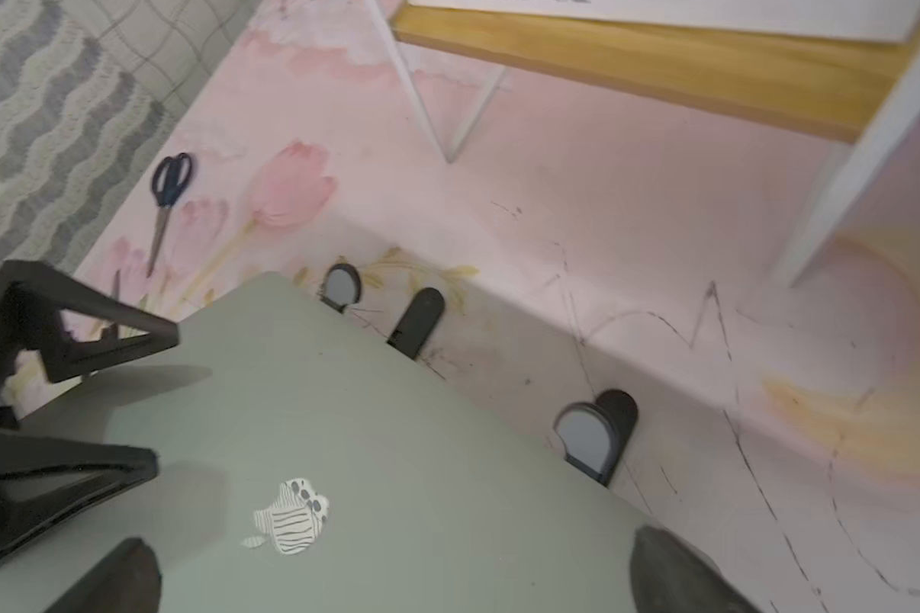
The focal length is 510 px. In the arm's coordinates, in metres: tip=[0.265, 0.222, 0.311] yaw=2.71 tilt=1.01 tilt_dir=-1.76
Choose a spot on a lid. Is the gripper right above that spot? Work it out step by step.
Lid: pixel (417, 458)
Going straight down, the gripper lands at: (511, 567)
Offset right in the picture ~ -0.042 m
Offset up in the picture ~ 0.042 m
Picture right, in the arm's axes = (cos(yaw), sin(yaw)) = (cos(2.71), sin(2.71)) = (-0.908, 0.418)
Picture up, in the arm's axes = (-sin(yaw), cos(yaw)) = (-0.418, -0.908)
Move = offset right * picture right + offset up * picture up = -0.042 * (-0.908, 0.418) + 0.042 * (-0.418, -0.908) = (0.021, -0.056) m
Target = tip + move = (0.265, 0.222) + (0.021, -0.056) = (0.286, 0.166) m
Length of the move = sqrt(0.021**2 + (-0.056)**2) = 0.060 m
Lined up (within 0.02 m)? 0.060 >= 0.02, so no
